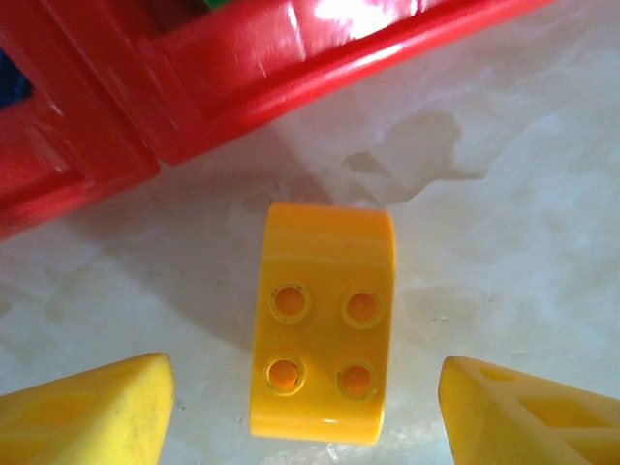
**Question:** quick q: point x=514, y=255 farther from cam than point x=363, y=240? Write 1 for yes and 0 for no.
**Answer:** 1

**Question:** quick q: point x=548, y=410 farther from cam than point x=91, y=186? Write 1 for yes and 0 for no.
**Answer:** 0

**Question:** quick q: the yellow brick @ x=323, y=329 farther from cam than point x=96, y=245? Write 1 for yes and 0 for no.
**Answer:** 0

**Question:** What is the distance between the camera and point x=168, y=145 (centimetres)?
**Answer:** 9.3 centimeters

**Question:** distance camera point x=285, y=414
(Unit: centimetres)
**Answer:** 8.8 centimeters

